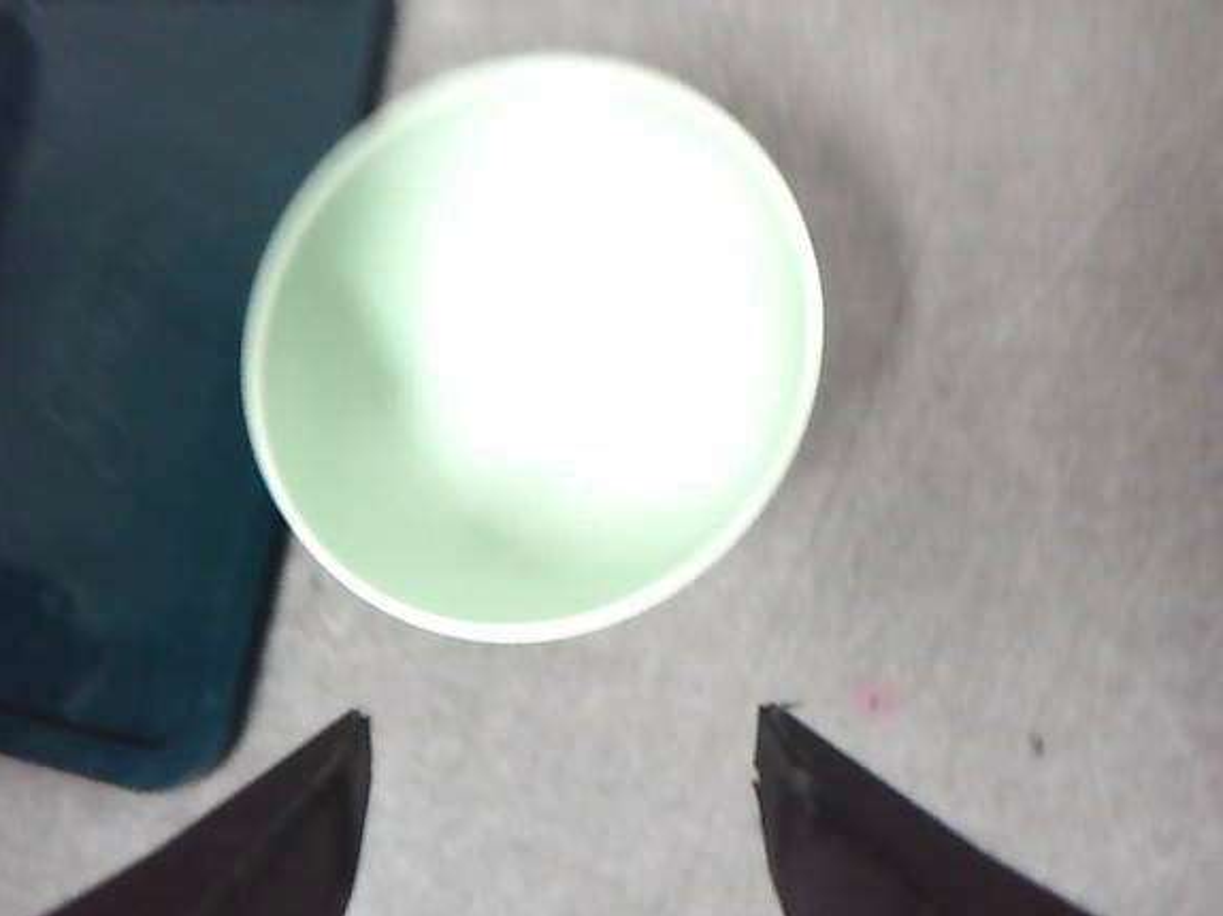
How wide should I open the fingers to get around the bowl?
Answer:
Roughly 5.4 inches.
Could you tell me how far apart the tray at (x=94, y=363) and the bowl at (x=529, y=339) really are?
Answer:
Roughly 5.6 inches.
